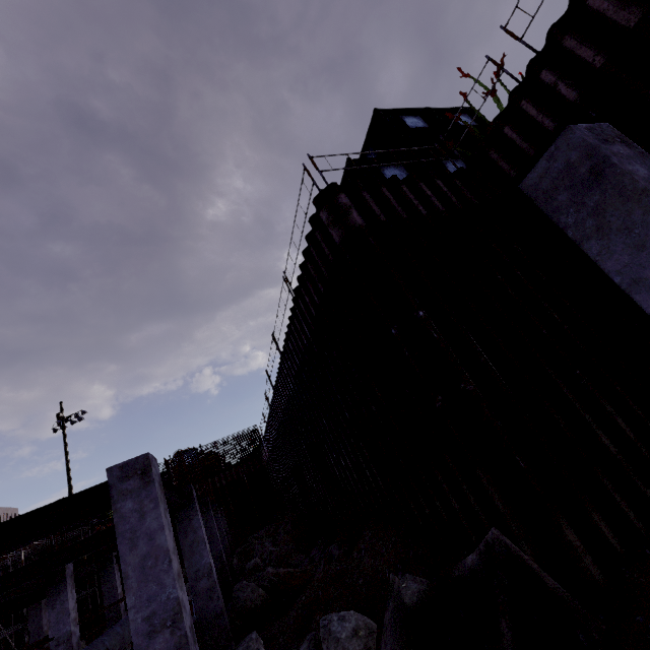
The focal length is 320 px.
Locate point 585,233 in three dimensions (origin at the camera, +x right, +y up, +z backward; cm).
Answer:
(230, 81, -286)

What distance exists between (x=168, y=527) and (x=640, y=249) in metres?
6.63

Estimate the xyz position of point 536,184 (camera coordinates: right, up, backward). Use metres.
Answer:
(2.03, 1.35, -3.11)

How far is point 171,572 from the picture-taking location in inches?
179

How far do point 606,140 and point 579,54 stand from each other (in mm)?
4334

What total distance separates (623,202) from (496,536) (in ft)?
9.36

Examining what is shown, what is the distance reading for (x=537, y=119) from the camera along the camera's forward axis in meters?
6.19

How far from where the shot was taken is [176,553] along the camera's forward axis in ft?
16.5

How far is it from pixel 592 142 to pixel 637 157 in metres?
0.41

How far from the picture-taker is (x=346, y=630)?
5.02 metres

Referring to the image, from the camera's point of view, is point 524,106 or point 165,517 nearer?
point 165,517

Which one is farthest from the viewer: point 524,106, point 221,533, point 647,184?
point 221,533

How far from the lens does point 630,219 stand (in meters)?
2.57

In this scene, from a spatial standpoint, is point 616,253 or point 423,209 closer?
point 616,253

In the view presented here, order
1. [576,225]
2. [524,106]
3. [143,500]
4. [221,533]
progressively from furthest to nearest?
[221,533], [524,106], [143,500], [576,225]

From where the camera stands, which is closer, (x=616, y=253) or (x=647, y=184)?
(x=647, y=184)

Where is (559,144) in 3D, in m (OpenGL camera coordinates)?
(2.06, 1.59, -2.86)

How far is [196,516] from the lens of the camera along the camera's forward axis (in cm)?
905

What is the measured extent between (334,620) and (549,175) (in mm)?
6758

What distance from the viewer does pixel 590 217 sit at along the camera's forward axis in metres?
2.80

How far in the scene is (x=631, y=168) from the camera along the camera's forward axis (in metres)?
2.57

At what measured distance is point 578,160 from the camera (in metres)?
2.77

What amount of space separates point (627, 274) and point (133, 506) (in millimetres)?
6556
